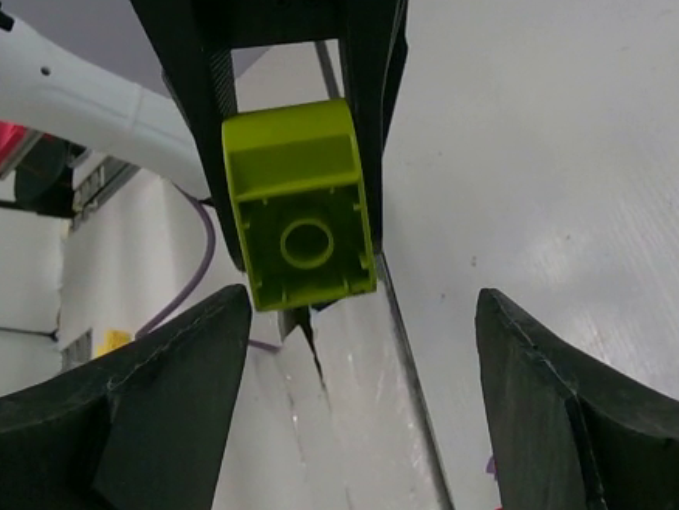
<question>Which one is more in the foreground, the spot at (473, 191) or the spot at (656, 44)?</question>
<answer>the spot at (656, 44)</answer>
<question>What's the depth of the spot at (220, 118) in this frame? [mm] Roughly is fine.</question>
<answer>154 millimeters</answer>
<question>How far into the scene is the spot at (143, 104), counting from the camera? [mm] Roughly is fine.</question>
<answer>478 millimeters</answer>
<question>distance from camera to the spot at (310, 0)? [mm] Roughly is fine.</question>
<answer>180 millimeters</answer>
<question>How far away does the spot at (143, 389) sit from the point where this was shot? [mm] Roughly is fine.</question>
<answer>89 millimeters</answer>
